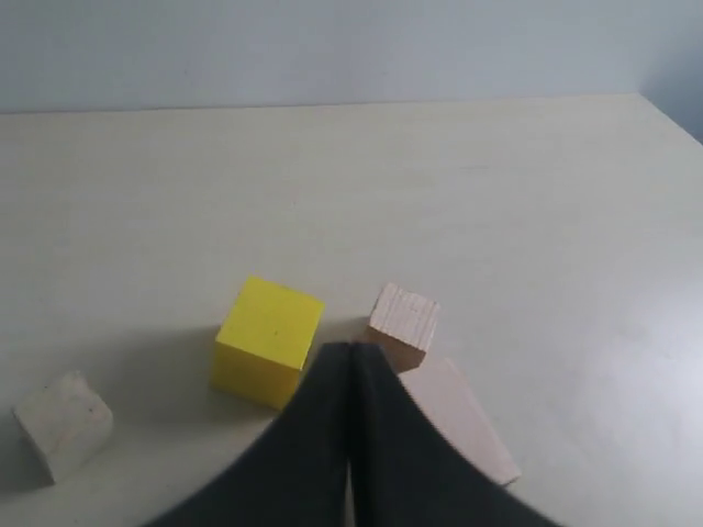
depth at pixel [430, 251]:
55.4cm
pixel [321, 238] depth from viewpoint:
52.9cm
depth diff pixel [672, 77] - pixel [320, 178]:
35.0cm
